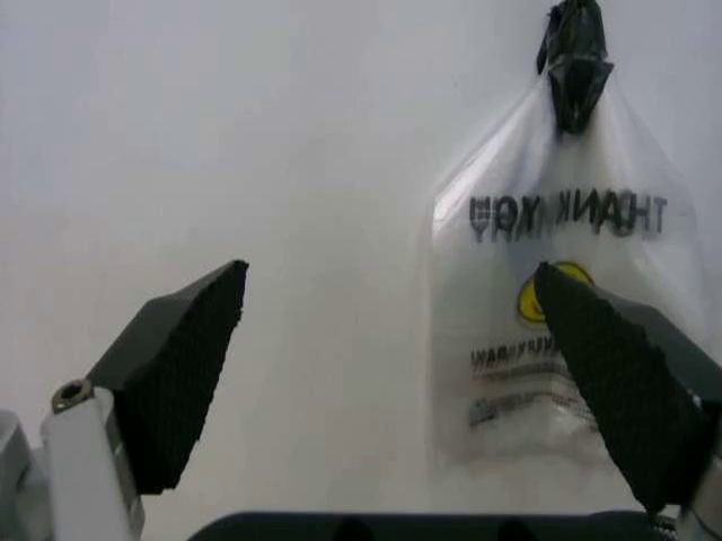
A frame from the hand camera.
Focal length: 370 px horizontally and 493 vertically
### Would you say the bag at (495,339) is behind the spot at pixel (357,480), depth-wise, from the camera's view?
No

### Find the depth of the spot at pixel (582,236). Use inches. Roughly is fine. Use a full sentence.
The spot at pixel (582,236) has a depth from the camera of 17in.

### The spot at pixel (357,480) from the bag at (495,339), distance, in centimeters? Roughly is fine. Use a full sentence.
The estimated distance from the bag at (495,339) to the spot at pixel (357,480) is 25cm.

